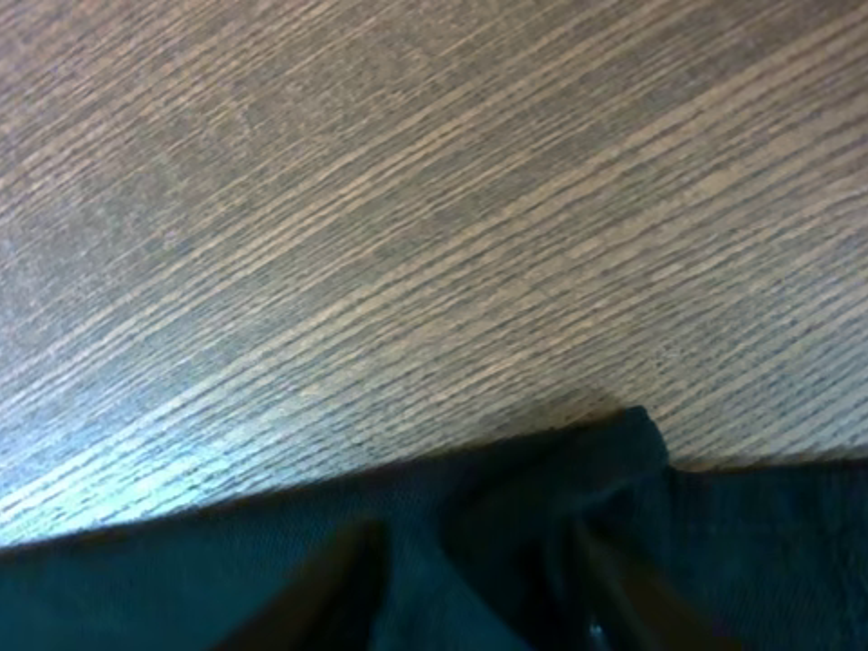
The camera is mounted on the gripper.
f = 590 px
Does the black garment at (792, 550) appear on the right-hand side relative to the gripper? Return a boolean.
True

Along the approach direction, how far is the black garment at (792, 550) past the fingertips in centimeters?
0.8cm

